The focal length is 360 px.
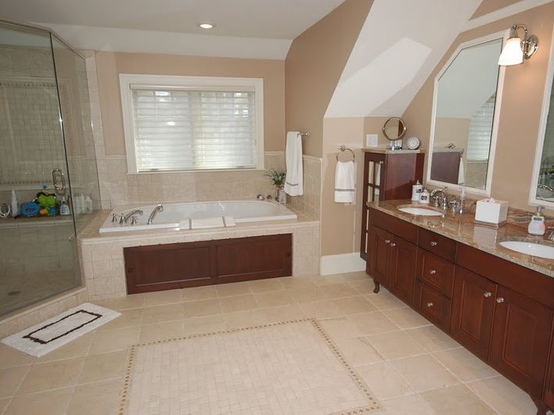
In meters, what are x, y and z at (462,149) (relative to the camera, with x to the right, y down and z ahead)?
(1.52, -0.48, 2.98)

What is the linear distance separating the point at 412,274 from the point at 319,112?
1790 millimetres

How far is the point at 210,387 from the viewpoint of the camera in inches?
85.3

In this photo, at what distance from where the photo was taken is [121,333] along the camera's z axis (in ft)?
9.04

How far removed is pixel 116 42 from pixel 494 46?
361 centimetres

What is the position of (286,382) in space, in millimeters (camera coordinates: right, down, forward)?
(59, 1070, 2204)

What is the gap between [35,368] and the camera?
2.35m

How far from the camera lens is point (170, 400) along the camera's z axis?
6.75 ft

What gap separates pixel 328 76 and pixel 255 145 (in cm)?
157

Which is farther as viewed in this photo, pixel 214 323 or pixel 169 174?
pixel 169 174

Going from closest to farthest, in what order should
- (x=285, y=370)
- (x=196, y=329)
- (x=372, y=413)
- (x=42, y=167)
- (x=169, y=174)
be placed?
(x=372, y=413) → (x=285, y=370) → (x=196, y=329) → (x=42, y=167) → (x=169, y=174)

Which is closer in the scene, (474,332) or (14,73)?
(474,332)

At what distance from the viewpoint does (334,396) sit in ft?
6.83

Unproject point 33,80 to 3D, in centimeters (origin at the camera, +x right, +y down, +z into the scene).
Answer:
(-220, -115, 325)

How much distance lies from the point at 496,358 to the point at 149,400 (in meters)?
2.00

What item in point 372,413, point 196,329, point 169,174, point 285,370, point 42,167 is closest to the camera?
point 372,413

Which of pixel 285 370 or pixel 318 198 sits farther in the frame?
pixel 318 198

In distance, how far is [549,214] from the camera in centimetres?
231

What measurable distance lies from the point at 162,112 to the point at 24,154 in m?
1.54

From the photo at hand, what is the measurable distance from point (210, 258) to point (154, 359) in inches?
49.3

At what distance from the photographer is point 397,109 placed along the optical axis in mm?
3586

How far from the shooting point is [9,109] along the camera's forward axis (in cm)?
324

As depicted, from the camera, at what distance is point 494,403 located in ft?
6.67
